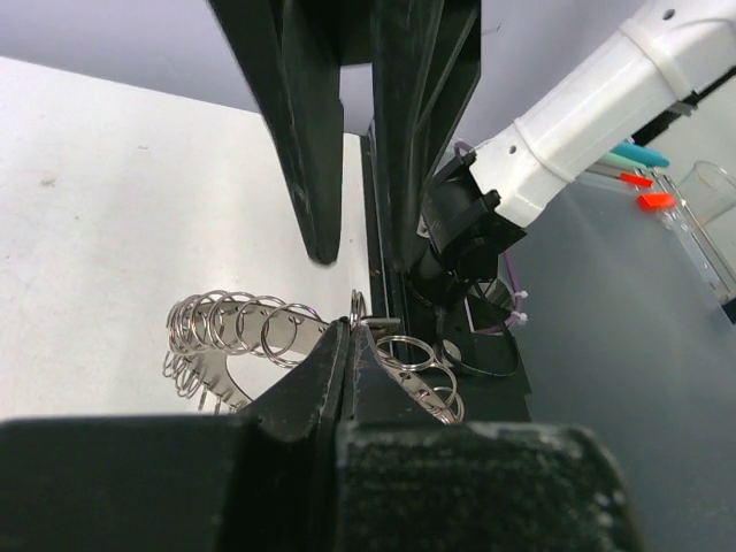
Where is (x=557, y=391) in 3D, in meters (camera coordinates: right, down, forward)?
(0.198, 0.114, 0.464)

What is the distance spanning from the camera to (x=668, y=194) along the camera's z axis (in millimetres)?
754

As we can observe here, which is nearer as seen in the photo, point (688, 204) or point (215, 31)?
point (215, 31)

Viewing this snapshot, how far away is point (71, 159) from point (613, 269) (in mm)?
667

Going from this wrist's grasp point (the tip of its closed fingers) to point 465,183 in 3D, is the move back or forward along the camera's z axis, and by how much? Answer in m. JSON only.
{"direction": "forward", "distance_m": 0.223}

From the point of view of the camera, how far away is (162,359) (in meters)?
0.36

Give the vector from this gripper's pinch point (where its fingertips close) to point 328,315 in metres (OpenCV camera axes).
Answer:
(-0.031, 0.016, 0.284)

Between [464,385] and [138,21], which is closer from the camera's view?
[464,385]

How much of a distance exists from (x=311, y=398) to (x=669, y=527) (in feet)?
1.57

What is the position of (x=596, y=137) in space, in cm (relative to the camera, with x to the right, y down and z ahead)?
(16.5, -10.3, 32.2)

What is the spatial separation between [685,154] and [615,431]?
4.465 ft

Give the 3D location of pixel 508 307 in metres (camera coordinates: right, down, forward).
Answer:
(0.162, 0.030, 0.512)

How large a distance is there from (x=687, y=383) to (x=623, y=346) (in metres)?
0.09

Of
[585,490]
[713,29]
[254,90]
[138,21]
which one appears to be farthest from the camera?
[138,21]

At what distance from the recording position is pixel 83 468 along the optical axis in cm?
3.2

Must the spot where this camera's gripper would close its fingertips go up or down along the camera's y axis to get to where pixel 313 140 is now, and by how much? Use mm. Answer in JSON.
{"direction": "up", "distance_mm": 56}

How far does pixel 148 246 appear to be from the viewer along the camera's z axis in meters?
0.42

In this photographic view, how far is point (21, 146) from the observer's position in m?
0.44

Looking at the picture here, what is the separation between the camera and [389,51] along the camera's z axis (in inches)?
4.21

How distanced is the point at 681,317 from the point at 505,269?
0.885ft

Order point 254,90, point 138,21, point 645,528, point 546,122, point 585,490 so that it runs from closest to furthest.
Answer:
point 585,490 < point 254,90 < point 546,122 < point 645,528 < point 138,21

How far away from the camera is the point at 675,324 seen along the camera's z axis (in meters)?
0.59

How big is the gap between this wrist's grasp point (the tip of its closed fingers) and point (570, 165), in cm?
26.9

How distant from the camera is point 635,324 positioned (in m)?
0.57

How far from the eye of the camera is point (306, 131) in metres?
0.12

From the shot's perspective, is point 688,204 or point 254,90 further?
point 688,204

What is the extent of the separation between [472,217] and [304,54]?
0.849ft
